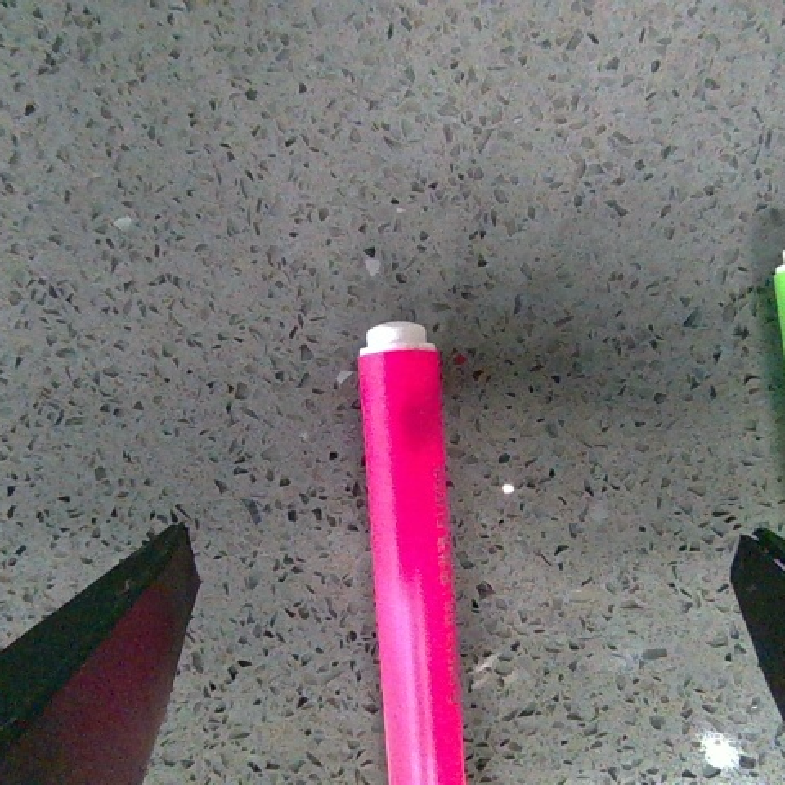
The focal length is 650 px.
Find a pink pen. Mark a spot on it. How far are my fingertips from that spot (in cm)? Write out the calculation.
Where the fingertips would meet: at (450, 546), depth ~ 10.0 cm
Pink pen: at (401, 388), depth ~ 12.0 cm
Ahead = object depth - fingertip depth = 12.0 - 10.0 = 2.0 cm
Right of the fingertips ~ -0.8 cm
Down from the fingertips ~ -2.5 cm
Straight-line distance = sqrt(ahead**2 + right**2 + down**2) = sqrt(2.0**2 + (-0.8)**2 + (-2.5)**2) = 3.3 cm
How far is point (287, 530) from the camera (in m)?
0.133
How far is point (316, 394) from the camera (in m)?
0.133
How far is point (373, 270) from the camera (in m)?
0.133
